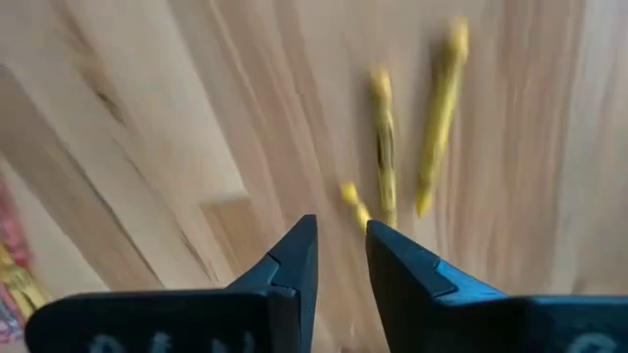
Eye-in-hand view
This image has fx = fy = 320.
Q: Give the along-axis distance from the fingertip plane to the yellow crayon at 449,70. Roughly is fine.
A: 5 cm
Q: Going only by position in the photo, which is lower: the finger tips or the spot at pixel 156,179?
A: The finger tips
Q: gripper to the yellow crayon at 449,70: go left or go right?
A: Right
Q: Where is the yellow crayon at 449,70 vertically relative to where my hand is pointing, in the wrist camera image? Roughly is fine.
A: Up by 5 cm
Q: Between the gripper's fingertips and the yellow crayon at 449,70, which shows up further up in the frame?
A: The yellow crayon at 449,70
